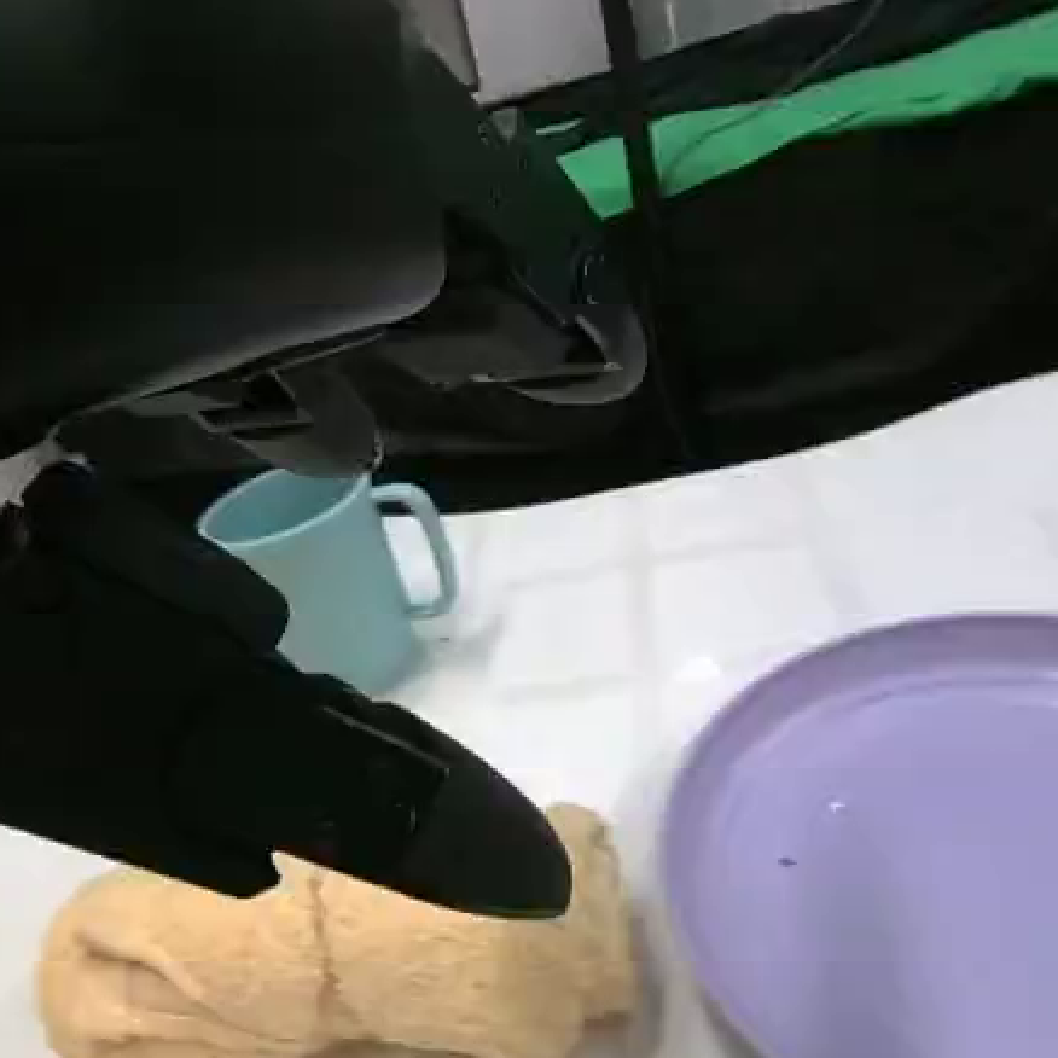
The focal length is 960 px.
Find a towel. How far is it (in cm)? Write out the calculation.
Pixel: (329, 984)
Endpoints: (42, 1017), (629, 928)
Span in the image = √((629 - 42)² + (1017 - 928)²) = 594 px
True span ≈ 17.1 cm
Distance from the camera = focal length · true span / span in the image = 960 · 17.1 / 594 = 27.6 cm
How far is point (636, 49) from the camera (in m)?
0.76
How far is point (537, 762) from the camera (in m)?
0.38
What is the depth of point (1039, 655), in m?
0.32
